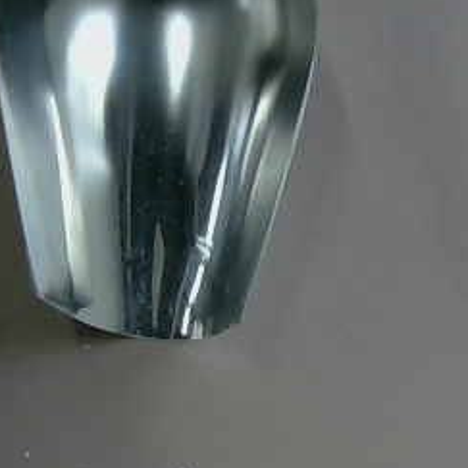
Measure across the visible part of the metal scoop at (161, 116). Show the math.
Physical size: about 9.2 cm
Edges: (2, 116), (303, 116)
Size in pixels = 303 - 2 = 301 px
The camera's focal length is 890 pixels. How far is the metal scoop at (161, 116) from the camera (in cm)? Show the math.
Distance from the camera = focal length * physical size / size in pixels = 890 * 9.2 / 301 = 27.2 cm
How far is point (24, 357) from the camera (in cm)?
30.8
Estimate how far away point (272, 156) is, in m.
0.285
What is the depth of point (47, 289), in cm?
28.5
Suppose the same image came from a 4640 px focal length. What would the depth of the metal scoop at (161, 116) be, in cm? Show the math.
Distance from the camera = focal length * physical size / size in pixels = 4640 * 9.2 / 301 = 141.8 cm
